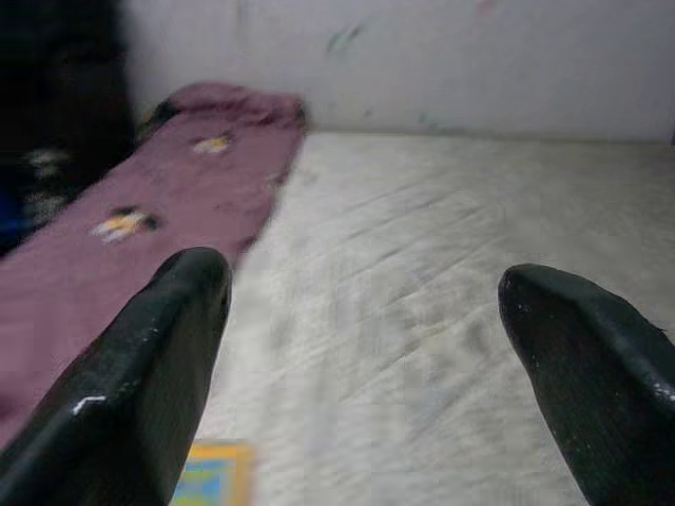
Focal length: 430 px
Of the surface at <400, 397> and the surface at <446, 235>, the camera is farther from the surface at <446, 235>.
Of the surface at <289, 166> and the surface at <343, 462>, the camera is farther from the surface at <289, 166>.
Of the surface at <334, 289> and the surface at <614, 238>, the camera is farther from the surface at <614, 238>.
